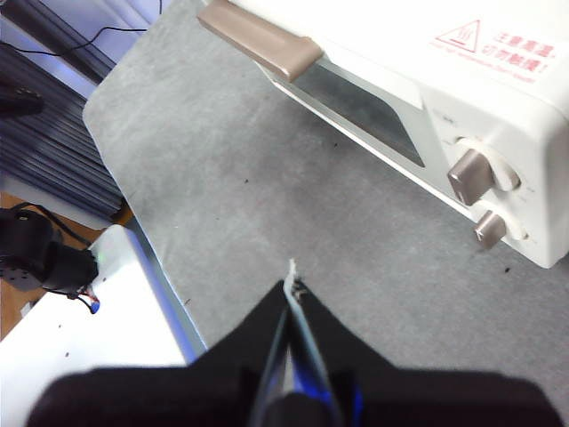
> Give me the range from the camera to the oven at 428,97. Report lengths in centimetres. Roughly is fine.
Approximately 19 centimetres.
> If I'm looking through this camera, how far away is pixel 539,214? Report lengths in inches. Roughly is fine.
Approximately 8 inches.
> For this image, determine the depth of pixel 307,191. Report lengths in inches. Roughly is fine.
17 inches, roughly.
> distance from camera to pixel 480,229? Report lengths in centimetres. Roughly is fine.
It's about 25 centimetres away.
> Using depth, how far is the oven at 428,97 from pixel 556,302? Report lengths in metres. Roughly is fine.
The distance is about 0.20 metres.
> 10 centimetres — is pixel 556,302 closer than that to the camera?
nope
